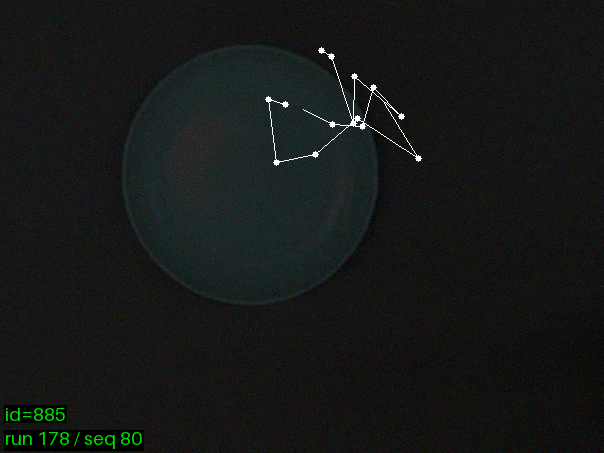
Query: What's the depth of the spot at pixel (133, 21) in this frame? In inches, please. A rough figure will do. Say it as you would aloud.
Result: Twenty-five inches
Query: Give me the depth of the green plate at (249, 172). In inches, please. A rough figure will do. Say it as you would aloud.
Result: Twenty-five inches
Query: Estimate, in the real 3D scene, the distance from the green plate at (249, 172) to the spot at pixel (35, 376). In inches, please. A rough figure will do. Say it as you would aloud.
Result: Ten inches
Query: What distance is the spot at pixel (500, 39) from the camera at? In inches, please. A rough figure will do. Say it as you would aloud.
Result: Twenty-six inches
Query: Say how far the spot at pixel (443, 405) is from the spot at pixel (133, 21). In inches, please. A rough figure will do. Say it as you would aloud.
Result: Sixteen inches
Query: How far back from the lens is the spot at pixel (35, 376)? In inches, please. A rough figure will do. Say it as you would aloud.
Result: Twenty-six inches
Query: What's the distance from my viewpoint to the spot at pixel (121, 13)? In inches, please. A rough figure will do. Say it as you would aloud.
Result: Twenty-five inches
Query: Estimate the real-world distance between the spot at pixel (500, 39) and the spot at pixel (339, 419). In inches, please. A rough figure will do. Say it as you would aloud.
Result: Thirteen inches
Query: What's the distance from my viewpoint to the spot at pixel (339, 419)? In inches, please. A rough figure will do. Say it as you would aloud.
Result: Twenty-six inches
